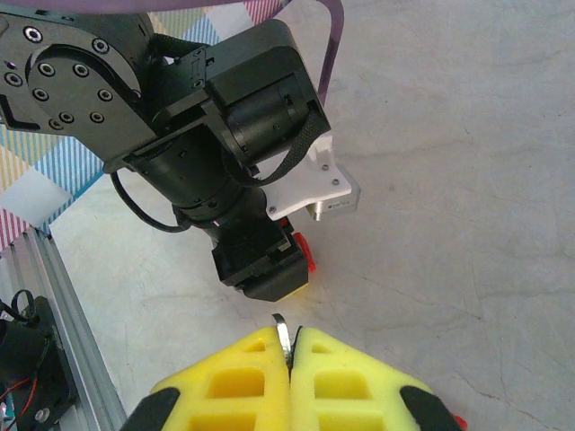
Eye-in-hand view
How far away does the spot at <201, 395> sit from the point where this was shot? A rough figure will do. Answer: 6cm
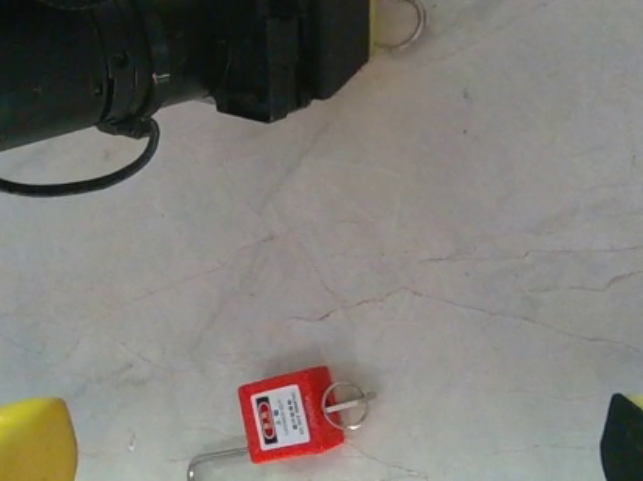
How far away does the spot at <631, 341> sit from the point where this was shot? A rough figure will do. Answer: 25cm
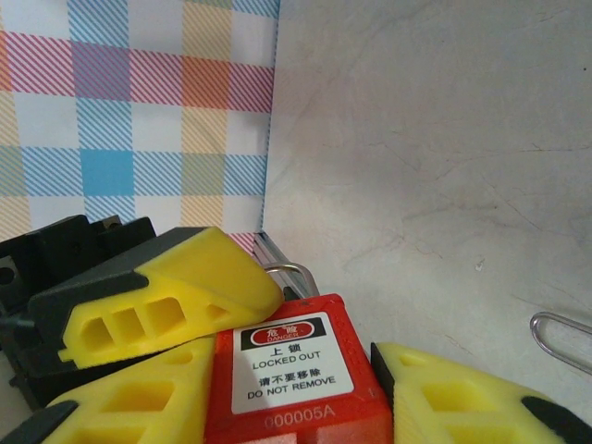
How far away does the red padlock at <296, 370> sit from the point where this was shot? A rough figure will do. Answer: 8cm
